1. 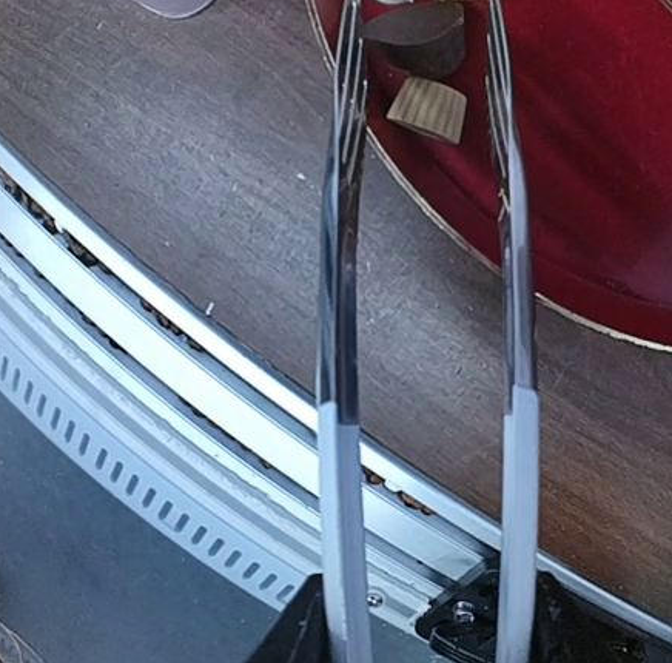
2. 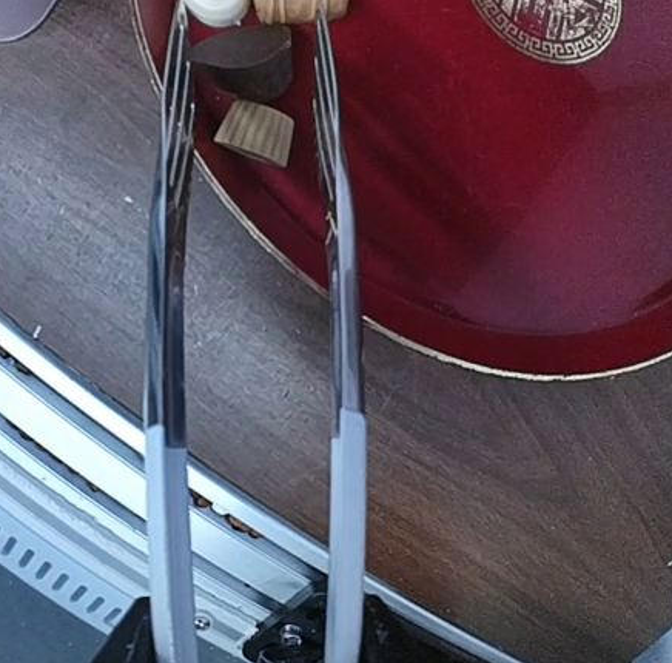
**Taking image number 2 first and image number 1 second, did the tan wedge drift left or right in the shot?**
right

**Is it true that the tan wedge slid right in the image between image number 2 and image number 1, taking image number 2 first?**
yes

